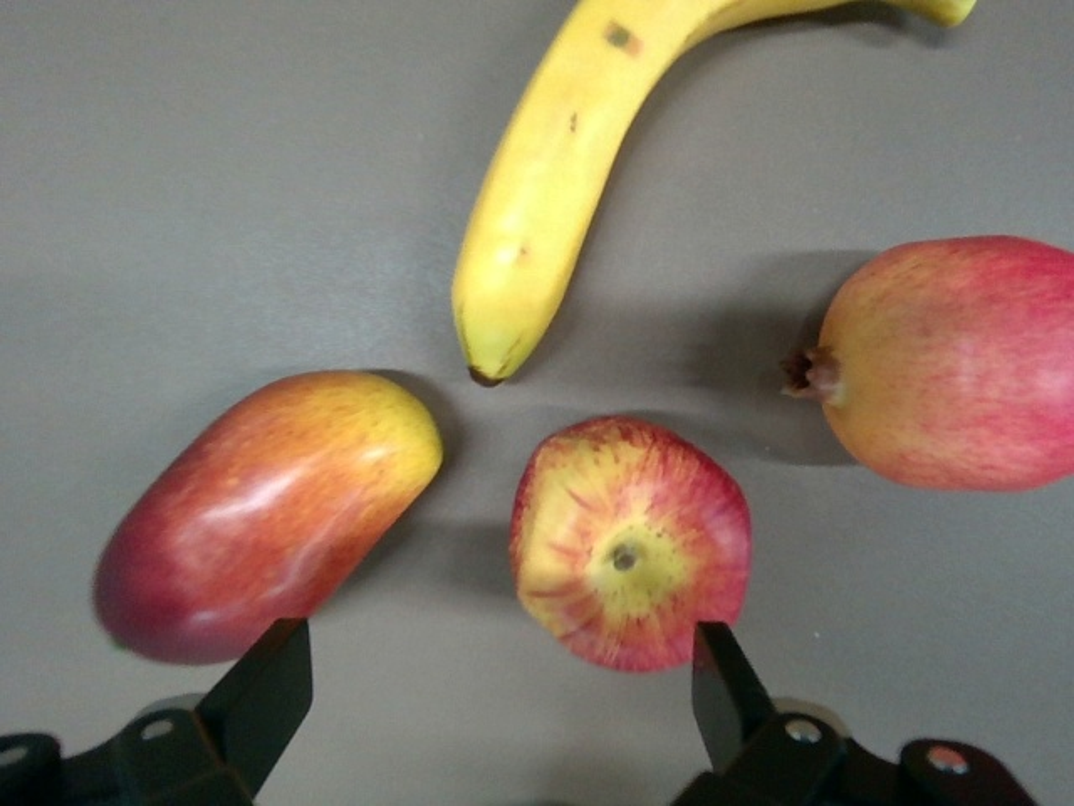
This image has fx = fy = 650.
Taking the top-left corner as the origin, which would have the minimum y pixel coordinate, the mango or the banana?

The banana

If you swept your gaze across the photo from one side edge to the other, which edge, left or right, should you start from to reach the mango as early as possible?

Left

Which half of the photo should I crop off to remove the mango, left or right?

Left

